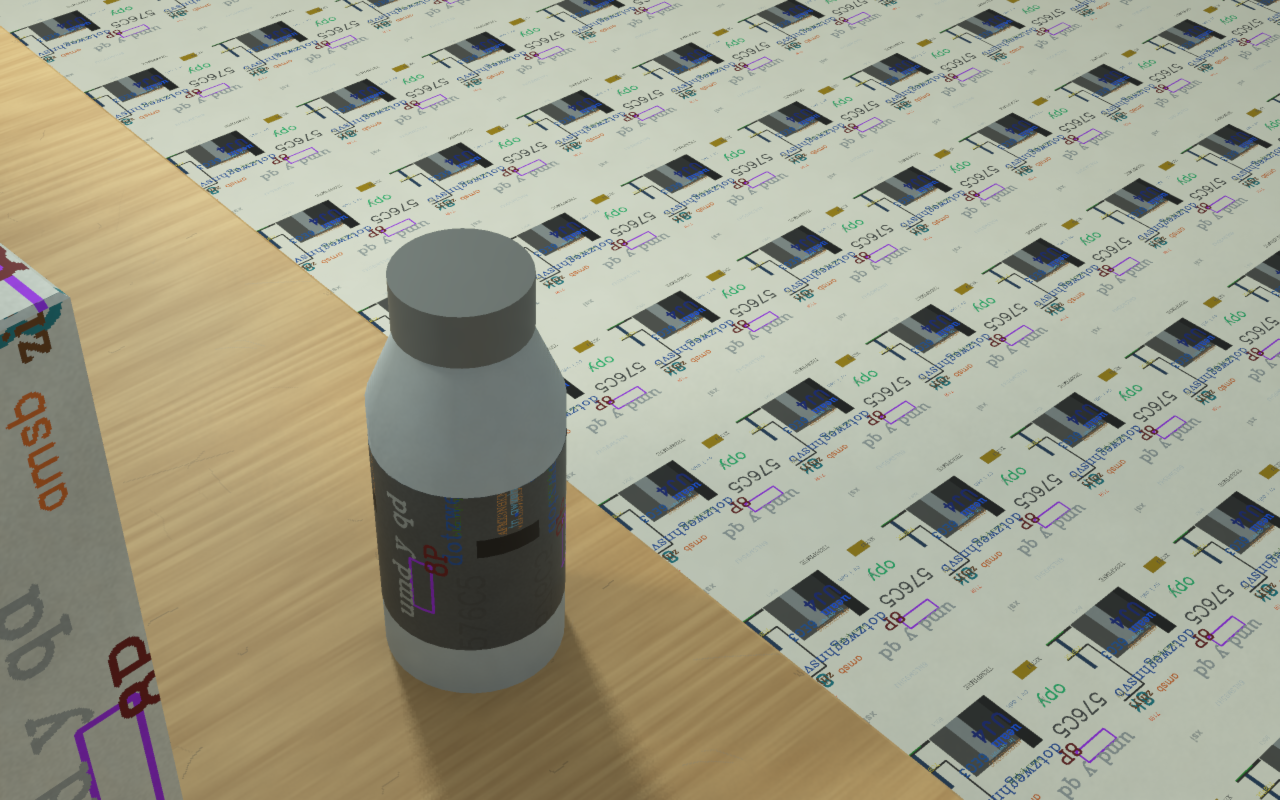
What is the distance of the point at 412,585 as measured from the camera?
1.263 ft

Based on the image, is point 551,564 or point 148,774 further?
point 551,564

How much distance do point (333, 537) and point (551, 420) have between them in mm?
100

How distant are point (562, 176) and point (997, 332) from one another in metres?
0.442

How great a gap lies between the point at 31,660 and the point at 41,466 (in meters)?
0.030

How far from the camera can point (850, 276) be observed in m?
1.557

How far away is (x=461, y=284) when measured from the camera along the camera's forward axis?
348 millimetres

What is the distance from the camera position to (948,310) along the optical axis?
1.524m

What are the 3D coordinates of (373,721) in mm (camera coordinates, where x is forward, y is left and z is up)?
(396, 60, -73)

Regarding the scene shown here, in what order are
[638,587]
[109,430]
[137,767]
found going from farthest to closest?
[109,430] → [638,587] → [137,767]

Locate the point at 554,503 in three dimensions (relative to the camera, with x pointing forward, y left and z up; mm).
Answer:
(380, 19, -23)

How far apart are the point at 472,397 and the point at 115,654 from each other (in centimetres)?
12.7

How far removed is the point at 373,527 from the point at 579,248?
3.757 ft

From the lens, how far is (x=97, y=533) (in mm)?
222

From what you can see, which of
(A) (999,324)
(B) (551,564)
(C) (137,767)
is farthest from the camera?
(A) (999,324)

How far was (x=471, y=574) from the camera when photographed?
0.378 m

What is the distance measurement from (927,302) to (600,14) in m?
0.583

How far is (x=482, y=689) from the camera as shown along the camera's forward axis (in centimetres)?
40.3

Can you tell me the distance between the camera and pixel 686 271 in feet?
5.101

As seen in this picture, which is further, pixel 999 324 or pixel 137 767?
pixel 999 324

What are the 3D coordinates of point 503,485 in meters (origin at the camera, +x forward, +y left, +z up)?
(0.363, 0.028, -0.018)

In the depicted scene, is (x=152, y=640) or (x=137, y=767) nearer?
(x=137, y=767)

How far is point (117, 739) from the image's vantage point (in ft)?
0.803
